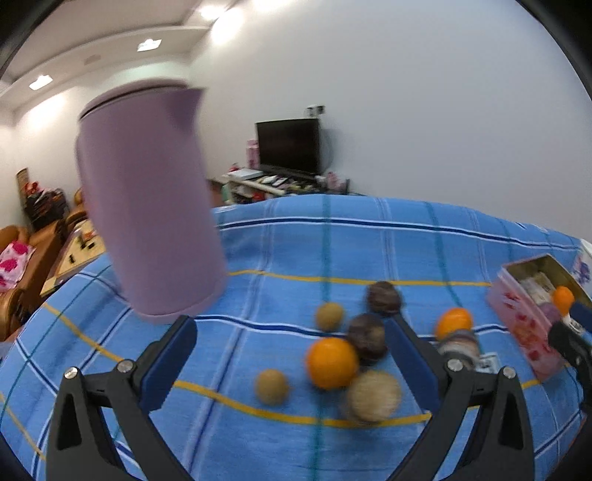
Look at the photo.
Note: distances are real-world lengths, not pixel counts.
The straight-line distance between the point at (184, 90) and the point at (420, 250) is 0.31 metres.
The difference in camera distance, the point at (301, 155) minus the point at (420, 250), is 1.42 metres.
Of the pair the point at (302, 108) and the point at (184, 90), the one farther out is the point at (302, 108).
In the depth comparison of the point at (201, 114) and the point at (373, 116), the closer one is the point at (373, 116).
Seen from the camera, the point at (373, 214) lies at a depth of 0.29 metres.
